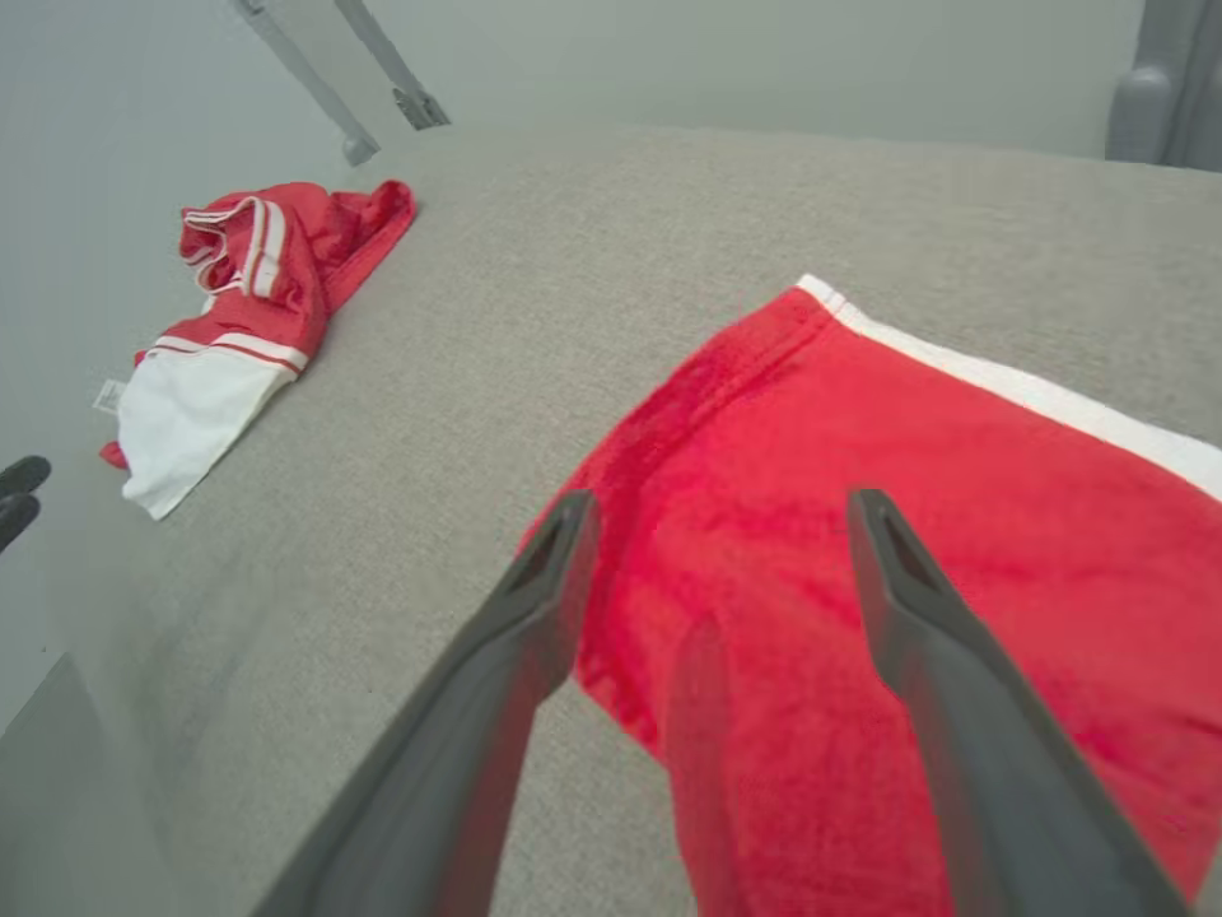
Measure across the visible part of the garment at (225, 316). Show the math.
True size ≈ 21.4 cm
Opposite edges: (118, 464), (319, 187)
Size in pixels = √((319 - 118)² + (464 - 187)²) = 342 px
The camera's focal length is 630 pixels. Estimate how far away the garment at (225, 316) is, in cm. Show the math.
Depth = focal length × true size / size in pixels = 630 × 21.4 / 342 = 39.4 cm
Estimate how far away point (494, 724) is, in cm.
6.8
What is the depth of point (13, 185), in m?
0.591
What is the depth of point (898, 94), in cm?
53.8
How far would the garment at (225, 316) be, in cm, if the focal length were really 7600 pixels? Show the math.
Depth = focal length × true size / size in pixels = 7600 × 21.4 / 342 = 475.6 cm
